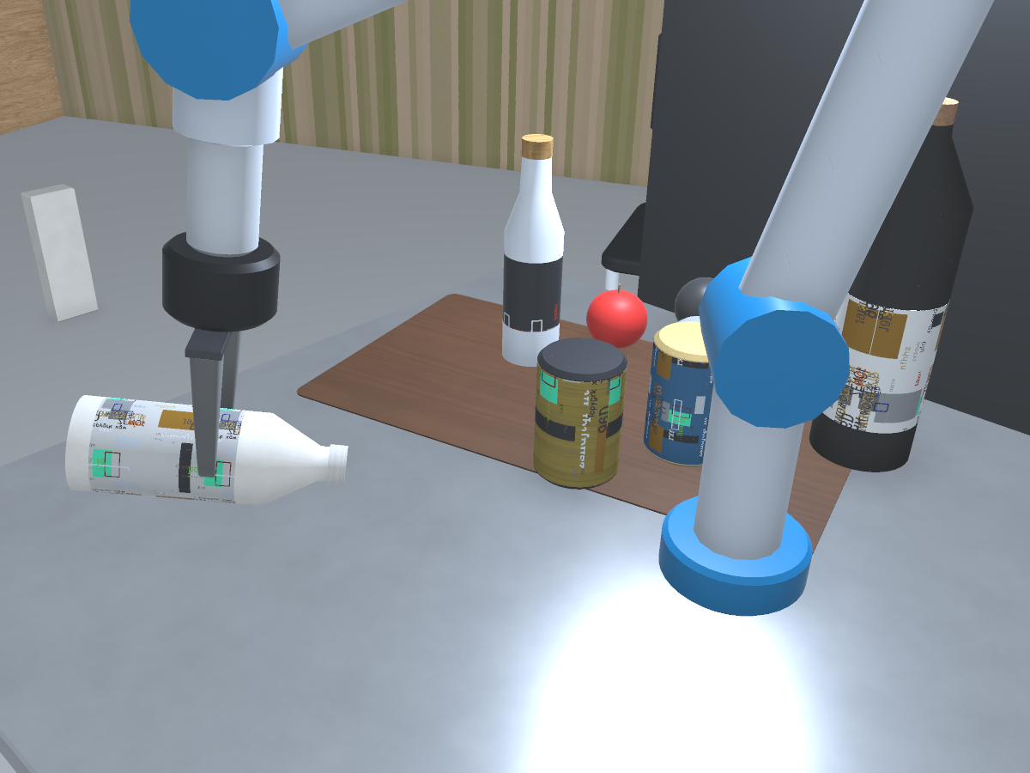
The can located at (679, 395) appears at a camera distance of 0.82 m.
distance from pixel (668, 386) to the bottle located at (532, 259) is roughly 0.21 m
The vector from the can located at (679, 395) to pixel (838, 477) has a length of 0.16 m.
Measured from the camera, the closer of the bottle located at (532, 259) and pixel (668, 386) is pixel (668, 386).
Pixel (893, 399) is at a depth of 0.82 m.
From the viewpoint of this photo, pixel (928, 9) is 0.51 m away.
The z-distance from the camera to pixel (490, 371) is 1.00 m.
From the camera's viewpoint, the farther of pixel (717, 510) and pixel (891, 367) is pixel (891, 367).
